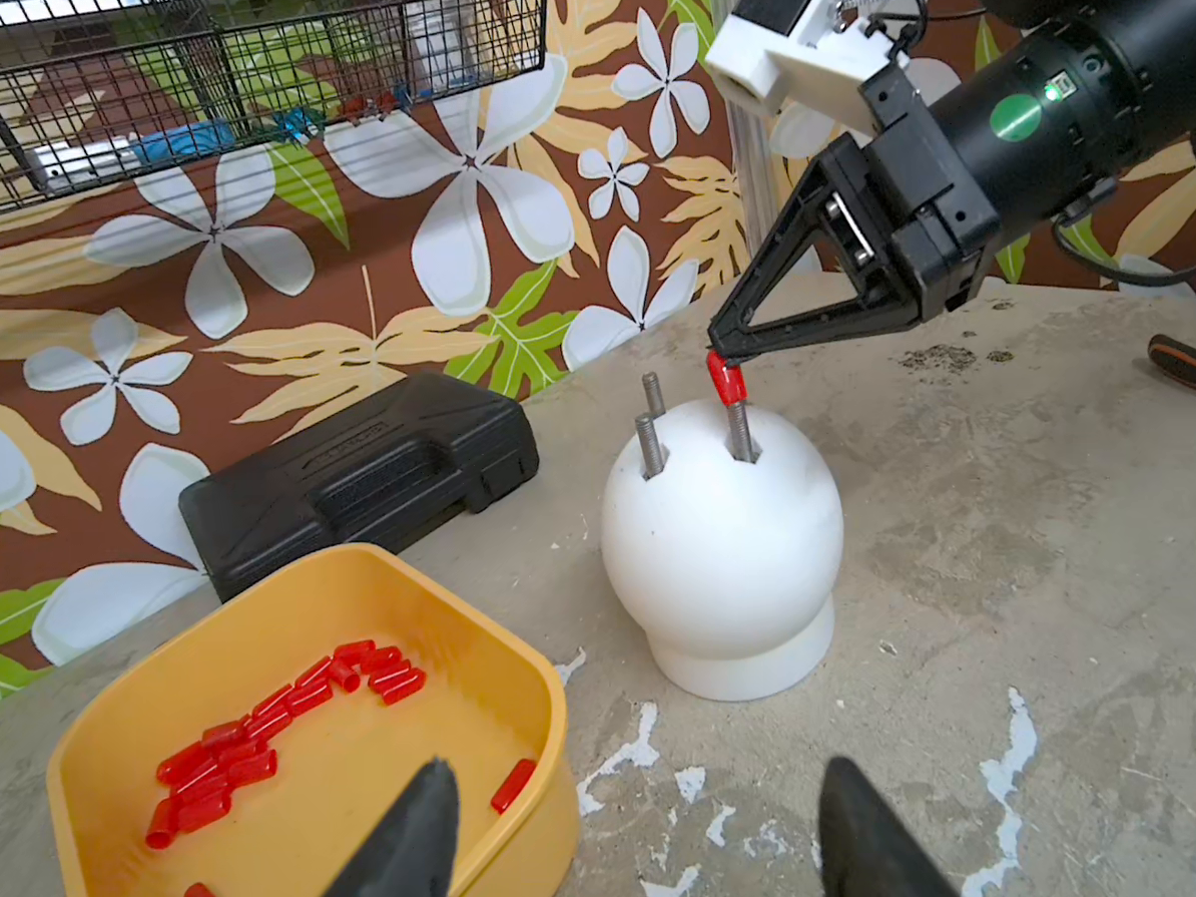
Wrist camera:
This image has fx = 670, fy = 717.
The white dome-shaped ball near [719, 534] less wide than 2 in? no
Using depth, how far is the white dome-shaped ball near [719, 534] from the protruding screw near [652, 459]? 1.6 in
